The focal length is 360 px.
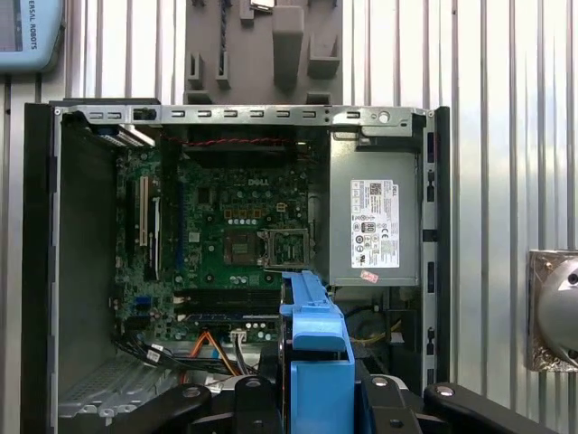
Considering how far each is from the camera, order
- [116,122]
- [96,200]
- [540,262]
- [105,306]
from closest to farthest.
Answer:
[116,122], [96,200], [105,306], [540,262]

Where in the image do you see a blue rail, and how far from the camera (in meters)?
(316, 353), 0.123 meters

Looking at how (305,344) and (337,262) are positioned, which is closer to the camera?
(305,344)

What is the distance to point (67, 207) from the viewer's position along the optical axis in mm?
320

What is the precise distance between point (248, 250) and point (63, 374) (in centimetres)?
22.7

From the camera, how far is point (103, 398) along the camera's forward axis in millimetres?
332

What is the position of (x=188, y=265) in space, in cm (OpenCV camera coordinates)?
(-12.4, 5.6, 45.2)

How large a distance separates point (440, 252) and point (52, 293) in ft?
1.082

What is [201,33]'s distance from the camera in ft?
1.544

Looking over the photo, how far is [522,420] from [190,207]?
0.411 m

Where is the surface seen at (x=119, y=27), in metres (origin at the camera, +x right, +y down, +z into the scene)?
(-0.225, -0.260, 0.477)

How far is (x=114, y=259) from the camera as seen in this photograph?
17.51 inches

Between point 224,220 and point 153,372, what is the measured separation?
7.61 inches

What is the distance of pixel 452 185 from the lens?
48.1 cm

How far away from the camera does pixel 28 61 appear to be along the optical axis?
1.443 feet

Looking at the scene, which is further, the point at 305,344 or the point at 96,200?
the point at 96,200

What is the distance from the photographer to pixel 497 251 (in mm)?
480

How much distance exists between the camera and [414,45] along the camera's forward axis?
0.485 meters
